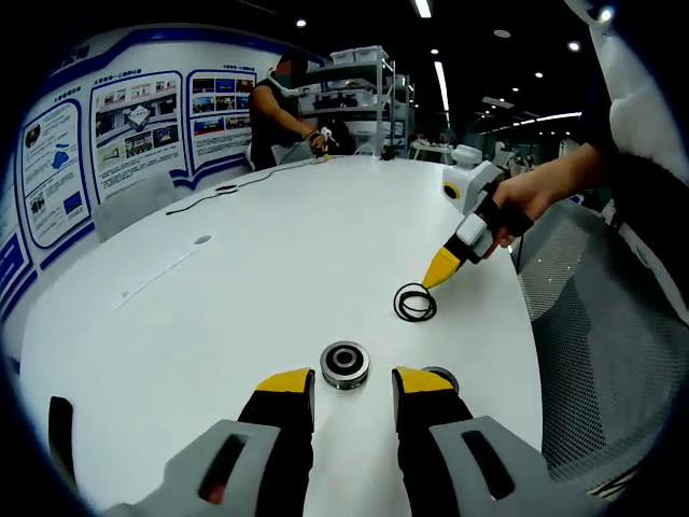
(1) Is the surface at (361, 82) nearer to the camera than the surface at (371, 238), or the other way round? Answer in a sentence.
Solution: The surface at (371, 238) is the nearer one.
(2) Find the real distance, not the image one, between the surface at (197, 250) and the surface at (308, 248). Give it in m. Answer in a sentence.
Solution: My estimate is 0.234m.
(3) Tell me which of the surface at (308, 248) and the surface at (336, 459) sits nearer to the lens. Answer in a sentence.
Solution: The surface at (336, 459) sits closer.
